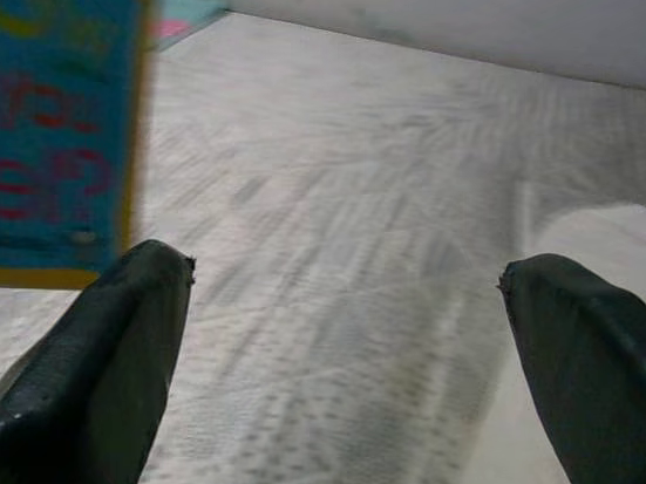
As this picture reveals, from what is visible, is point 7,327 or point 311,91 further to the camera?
point 311,91

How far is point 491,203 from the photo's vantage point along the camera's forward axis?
2.453 ft

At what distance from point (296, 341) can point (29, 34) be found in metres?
0.38

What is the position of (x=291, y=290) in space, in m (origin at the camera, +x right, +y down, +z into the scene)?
(-0.039, 0.059, 0.580)

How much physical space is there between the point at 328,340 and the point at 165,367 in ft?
1.48

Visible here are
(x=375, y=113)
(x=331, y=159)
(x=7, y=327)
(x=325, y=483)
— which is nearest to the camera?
(x=325, y=483)

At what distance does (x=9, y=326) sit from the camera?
51.2 centimetres

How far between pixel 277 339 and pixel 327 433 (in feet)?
0.39

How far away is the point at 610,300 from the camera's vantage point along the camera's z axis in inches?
2.99

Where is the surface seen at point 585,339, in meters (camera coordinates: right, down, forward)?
(0.040, 0.015, 0.075)

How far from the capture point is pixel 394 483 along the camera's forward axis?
16.52 inches

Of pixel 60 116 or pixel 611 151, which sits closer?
pixel 60 116

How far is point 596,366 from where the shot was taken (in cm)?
7.2

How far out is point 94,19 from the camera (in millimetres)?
245

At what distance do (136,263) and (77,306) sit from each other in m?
0.02

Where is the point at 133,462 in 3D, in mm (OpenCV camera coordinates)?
(-29, 34, 72)

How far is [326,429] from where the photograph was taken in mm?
450

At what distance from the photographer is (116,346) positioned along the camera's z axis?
0.208 feet

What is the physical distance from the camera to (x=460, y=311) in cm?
57.9

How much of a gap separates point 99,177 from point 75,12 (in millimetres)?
82

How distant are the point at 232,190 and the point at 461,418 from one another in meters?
0.45

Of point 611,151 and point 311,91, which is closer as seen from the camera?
point 611,151

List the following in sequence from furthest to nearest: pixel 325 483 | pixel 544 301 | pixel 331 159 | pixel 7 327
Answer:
pixel 331 159 → pixel 7 327 → pixel 325 483 → pixel 544 301
